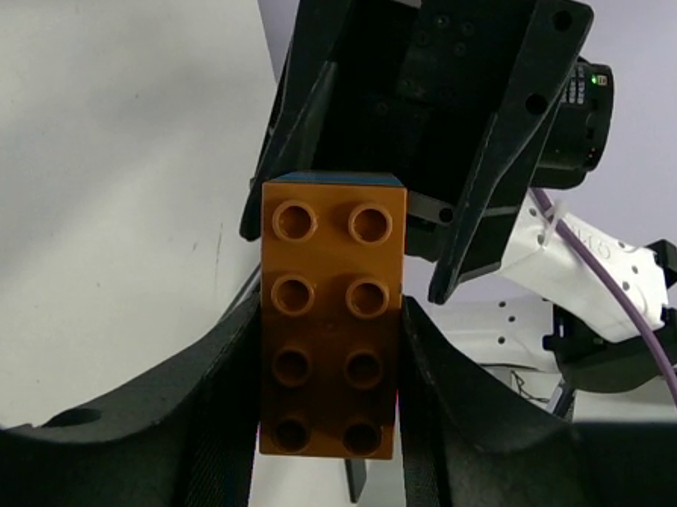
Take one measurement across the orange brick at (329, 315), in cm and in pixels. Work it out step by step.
Physical size ~ 2.9 cm
Edges: (262, 315), (399, 316)
Apparent size = sqrt((399 - 262)**2 + (316 - 315)**2) = 137 px
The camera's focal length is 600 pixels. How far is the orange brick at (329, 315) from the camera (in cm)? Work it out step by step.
Distance = focal length * physical size / apparent size = 600 * 2.9 / 137 = 12.7 cm
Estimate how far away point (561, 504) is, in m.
0.042
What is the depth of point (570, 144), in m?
0.287
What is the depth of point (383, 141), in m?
0.219
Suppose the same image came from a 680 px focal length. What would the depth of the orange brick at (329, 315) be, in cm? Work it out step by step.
Distance = focal length * physical size / apparent size = 680 * 2.9 / 137 = 14.4 cm
